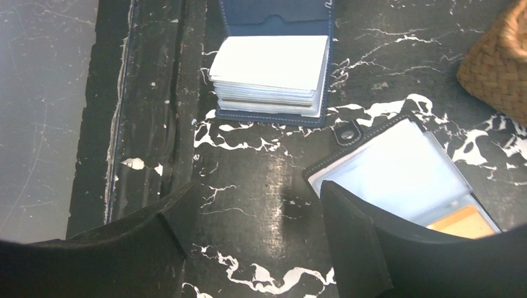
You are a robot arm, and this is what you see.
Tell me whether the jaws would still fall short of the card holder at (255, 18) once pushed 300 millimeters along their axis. No.
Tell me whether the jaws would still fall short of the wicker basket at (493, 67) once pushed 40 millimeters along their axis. Yes.
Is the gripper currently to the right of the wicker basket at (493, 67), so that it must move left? No.
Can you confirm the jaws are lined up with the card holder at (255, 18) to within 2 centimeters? Yes.
